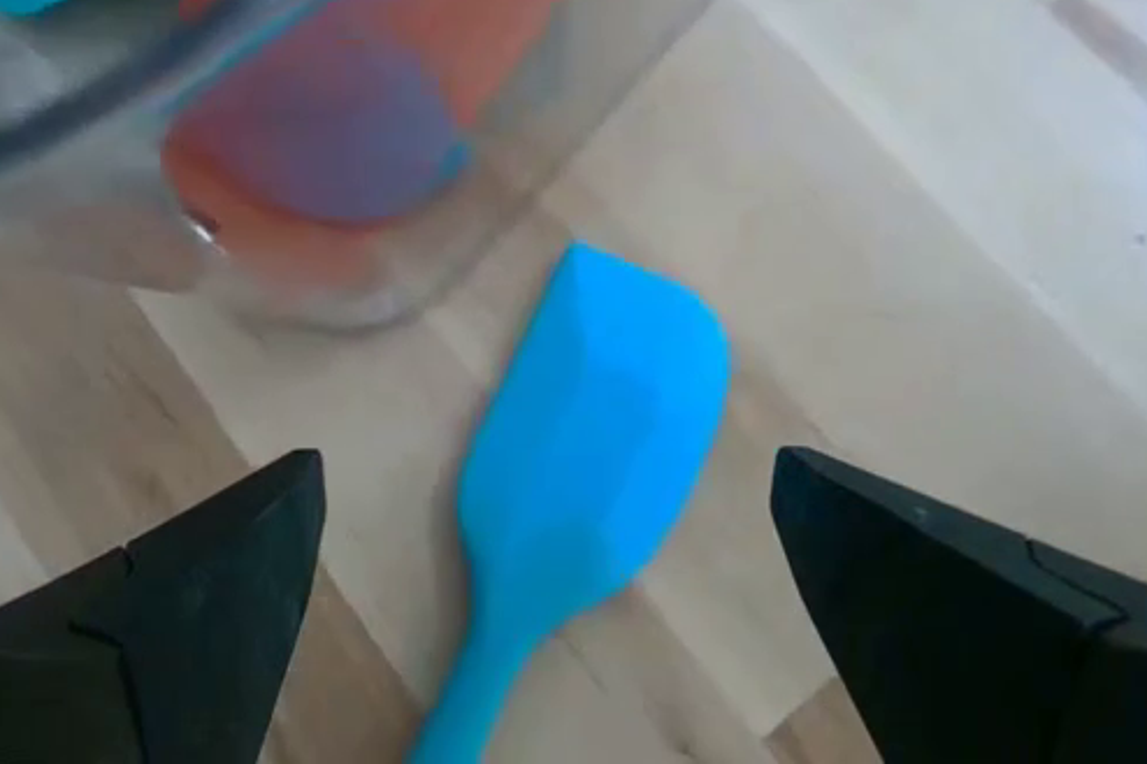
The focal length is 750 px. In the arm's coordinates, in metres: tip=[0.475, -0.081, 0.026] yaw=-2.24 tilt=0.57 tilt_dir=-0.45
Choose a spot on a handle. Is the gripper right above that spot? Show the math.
Handle: pixel (493, 651)
Going straight down, the gripper lands at: (567, 478)
Error right in the picture ≈ -0.014 m
Error up in the picture ≈ -0.029 m
Picture right, in the arm's axes = (cos(yaw), sin(yaw)) = (cos(-2.24), sin(-2.24)) = (-0.620, -0.784)
Picture up, in the arm's axes = (-sin(yaw), cos(yaw)) = (0.784, -0.620)
Move = error right · picture right + error up · picture up = -0.014 · (-0.620, -0.784) + (-0.029) · (0.784, -0.620) = (-0.014, 0.029) m
Target = tip + move = (0.475, -0.081) + (-0.014, 0.029) = (0.461, -0.052) m
Distance to move = √((-0.014)² + 0.029²) = 0.032 m
Lined up (within 0.02 m)? 0.032 ≥ 0.02, so no
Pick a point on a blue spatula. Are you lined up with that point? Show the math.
Blue spatula: pixel (597, 430)
Going straight down, the gripper lands at: (567, 478)
Error right in the picture ≈ 0.005 m
Error up in the picture ≈ 0.009 m
Picture right, in the arm's axes = (cos(yaw), sin(yaw)) = (cos(-2.24), sin(-2.24)) = (-0.620, -0.784)
Picture up, in the arm's axes = (-sin(yaw), cos(yaw)) = (0.784, -0.620)
Move = error right · picture right + error up · picture up = 0.005 · (-0.620, -0.784) + 0.009 · (0.784, -0.620) = (0.004, -0.009) m
Target = tip + move = (0.475, -0.081) + (0.004, -0.009) = (0.479, -0.090) m
Distance to move = √(0.004² + (-0.009)²) = 0.010 m
Lined up (within 0.02 m)? 0.010 < 0.02, so yes
